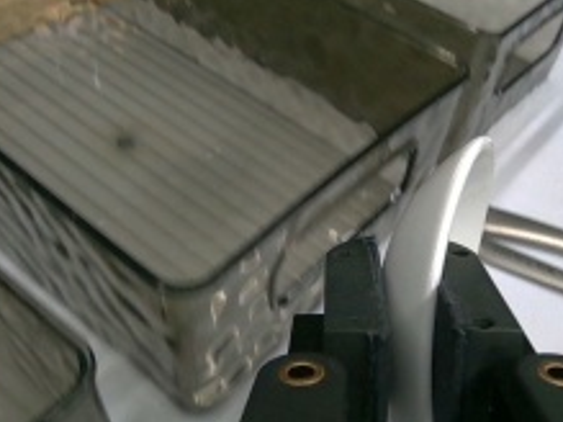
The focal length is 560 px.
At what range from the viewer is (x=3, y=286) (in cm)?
13.7

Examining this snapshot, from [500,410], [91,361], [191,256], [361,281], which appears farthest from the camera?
[191,256]

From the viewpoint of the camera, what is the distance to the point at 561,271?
24.3 centimetres

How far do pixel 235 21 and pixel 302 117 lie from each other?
59 millimetres

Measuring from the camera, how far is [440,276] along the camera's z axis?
0.09m

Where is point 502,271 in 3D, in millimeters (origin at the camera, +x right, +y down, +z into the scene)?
(102, 28, 246)

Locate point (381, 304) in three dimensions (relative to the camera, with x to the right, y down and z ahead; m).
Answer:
(0.016, 0.014, 0.084)

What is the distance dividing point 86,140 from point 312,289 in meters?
0.14

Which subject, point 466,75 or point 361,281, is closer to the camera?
point 361,281

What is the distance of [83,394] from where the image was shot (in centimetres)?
12.2

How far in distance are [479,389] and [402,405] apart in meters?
0.02

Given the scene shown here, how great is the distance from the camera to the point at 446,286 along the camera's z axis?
0.279 ft

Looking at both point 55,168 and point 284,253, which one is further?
point 55,168

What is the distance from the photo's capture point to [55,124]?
11.46 inches

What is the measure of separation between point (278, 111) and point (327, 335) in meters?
0.24

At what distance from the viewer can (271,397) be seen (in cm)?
6.6

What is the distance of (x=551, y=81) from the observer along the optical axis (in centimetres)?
36.2

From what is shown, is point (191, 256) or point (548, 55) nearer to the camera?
point (191, 256)

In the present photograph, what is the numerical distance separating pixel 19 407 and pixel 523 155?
0.884 ft

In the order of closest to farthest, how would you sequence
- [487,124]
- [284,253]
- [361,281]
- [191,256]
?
[361,281] < [284,253] < [191,256] < [487,124]

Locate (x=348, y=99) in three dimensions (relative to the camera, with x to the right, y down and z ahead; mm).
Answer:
(33, -54, 274)

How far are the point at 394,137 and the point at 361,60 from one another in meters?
0.08

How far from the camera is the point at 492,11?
37.8 cm
